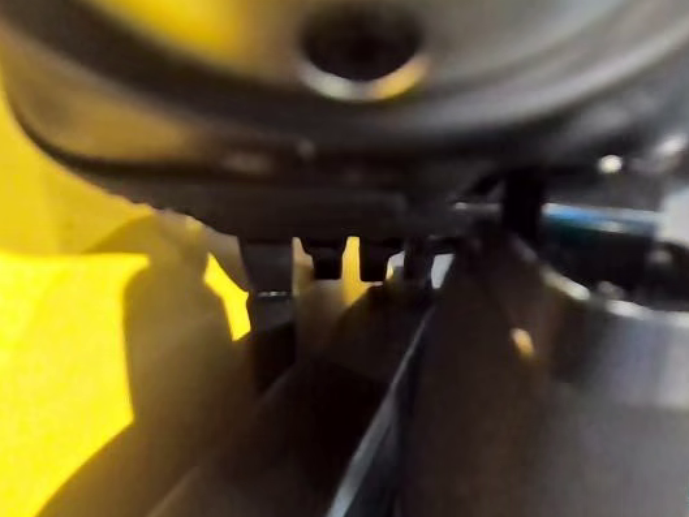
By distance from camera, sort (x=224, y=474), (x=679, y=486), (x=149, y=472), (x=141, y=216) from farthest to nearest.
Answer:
(x=141, y=216) → (x=149, y=472) → (x=224, y=474) → (x=679, y=486)

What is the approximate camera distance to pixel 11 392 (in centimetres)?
7.1

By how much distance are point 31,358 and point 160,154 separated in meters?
0.055

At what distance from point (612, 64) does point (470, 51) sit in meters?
0.017

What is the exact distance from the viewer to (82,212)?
9.4cm

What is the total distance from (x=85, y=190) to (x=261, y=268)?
45 millimetres

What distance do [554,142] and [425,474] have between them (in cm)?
5.6

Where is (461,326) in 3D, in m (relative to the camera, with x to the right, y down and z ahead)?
(0.019, 0.011, 0.061)

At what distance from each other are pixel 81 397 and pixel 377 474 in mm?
64

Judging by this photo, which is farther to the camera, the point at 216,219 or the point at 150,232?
the point at 150,232

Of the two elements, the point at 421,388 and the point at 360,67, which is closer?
the point at 360,67

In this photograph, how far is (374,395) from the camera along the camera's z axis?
75 millimetres

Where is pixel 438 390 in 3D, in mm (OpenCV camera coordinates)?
(16, 23, 64)

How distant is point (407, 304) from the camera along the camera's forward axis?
4.36 inches

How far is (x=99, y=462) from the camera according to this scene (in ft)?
0.259

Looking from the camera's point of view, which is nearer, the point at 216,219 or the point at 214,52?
the point at 214,52

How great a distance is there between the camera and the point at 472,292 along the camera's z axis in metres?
0.060

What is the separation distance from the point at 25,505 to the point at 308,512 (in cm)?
5.4

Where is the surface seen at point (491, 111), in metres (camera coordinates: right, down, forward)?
(0.018, -0.017, 0.048)

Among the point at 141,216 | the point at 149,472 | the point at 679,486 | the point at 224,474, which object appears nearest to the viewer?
the point at 679,486

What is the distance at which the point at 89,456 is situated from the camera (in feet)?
0.256

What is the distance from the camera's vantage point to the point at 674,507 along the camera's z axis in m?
0.043

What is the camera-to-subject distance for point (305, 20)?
0.042 meters
